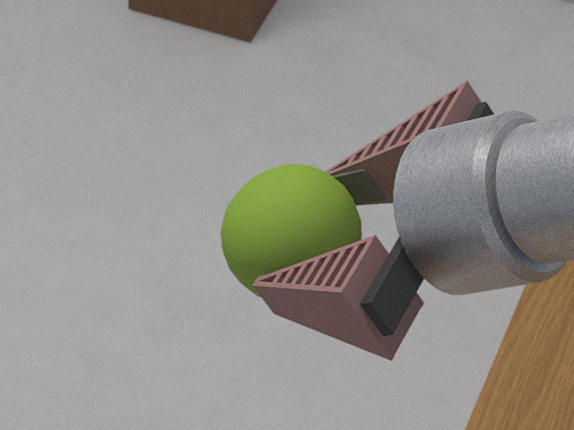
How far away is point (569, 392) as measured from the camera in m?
1.192

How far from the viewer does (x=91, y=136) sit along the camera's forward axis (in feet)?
8.136

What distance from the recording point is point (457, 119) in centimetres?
89.2

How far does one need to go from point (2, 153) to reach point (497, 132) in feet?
5.536

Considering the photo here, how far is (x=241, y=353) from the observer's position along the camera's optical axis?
7.362 ft

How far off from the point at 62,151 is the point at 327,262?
1.635m

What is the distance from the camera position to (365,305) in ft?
2.702

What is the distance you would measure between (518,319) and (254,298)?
42.70 inches

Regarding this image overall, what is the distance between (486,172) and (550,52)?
183.5 cm

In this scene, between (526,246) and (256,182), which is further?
(256,182)

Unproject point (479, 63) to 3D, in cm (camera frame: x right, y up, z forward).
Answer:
(24.2, 19.1, 259.9)

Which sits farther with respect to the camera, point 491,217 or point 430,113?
point 430,113

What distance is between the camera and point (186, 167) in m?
2.448

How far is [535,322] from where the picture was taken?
1231mm

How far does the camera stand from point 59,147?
97.04 inches

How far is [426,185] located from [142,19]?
6.050ft

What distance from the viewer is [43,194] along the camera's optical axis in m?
2.407

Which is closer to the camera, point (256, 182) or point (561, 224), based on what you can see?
point (561, 224)

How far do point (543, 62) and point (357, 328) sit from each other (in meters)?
1.809

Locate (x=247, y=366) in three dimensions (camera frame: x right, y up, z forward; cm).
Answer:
(-4.2, -16.4, 223.1)

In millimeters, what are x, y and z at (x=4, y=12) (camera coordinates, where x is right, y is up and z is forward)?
(-362, 260, 2639)
